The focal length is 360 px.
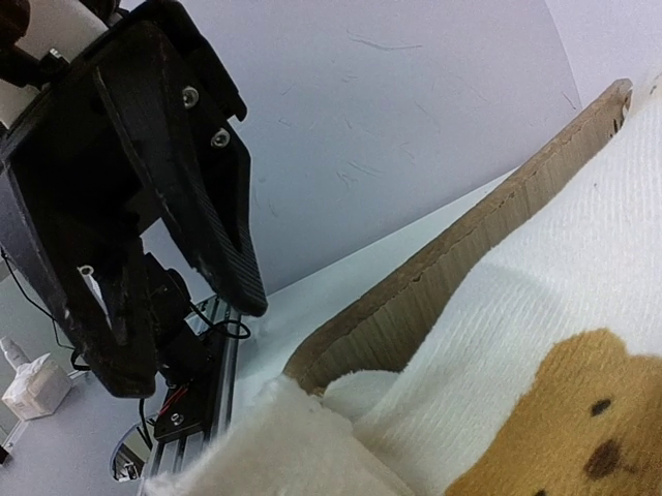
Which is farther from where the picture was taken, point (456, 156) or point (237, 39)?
point (456, 156)

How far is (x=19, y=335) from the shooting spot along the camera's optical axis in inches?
21.40

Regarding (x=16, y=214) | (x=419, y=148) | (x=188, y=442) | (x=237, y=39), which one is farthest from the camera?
(x=419, y=148)

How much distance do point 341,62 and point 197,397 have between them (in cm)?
48.4

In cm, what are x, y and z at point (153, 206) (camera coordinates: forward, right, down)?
(13.4, -7.0, -1.8)

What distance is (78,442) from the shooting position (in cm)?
35.6

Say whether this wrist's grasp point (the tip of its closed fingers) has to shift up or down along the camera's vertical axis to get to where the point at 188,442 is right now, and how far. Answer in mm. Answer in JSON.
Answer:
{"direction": "down", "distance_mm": 133}

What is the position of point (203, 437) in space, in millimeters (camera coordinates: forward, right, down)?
(290, -114, 177)

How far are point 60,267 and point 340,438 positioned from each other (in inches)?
3.30

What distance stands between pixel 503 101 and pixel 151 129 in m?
0.609

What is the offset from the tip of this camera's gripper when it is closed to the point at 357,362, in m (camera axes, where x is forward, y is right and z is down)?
(0.019, 0.010, -0.014)

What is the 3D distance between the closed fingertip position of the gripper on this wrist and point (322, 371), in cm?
1.9

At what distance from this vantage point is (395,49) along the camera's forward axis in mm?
479

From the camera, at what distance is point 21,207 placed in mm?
78

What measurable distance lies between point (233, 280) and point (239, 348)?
39.8 centimetres

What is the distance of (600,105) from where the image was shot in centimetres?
17.5

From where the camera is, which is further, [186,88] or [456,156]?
[456,156]

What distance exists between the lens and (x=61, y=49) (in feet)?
0.276

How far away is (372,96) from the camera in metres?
0.500

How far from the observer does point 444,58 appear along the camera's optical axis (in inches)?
19.33

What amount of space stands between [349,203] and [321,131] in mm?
118

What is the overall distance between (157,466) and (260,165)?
1.374ft

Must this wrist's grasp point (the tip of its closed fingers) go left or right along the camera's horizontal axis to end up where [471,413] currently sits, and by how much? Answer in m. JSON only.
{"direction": "right", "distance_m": 0.027}

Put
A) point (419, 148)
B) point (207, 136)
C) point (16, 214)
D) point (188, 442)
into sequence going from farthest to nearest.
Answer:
1. point (419, 148)
2. point (188, 442)
3. point (207, 136)
4. point (16, 214)

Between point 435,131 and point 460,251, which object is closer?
point 460,251

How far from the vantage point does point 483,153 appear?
0.549 metres

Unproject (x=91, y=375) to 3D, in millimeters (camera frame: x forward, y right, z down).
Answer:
(539, -434, 236)
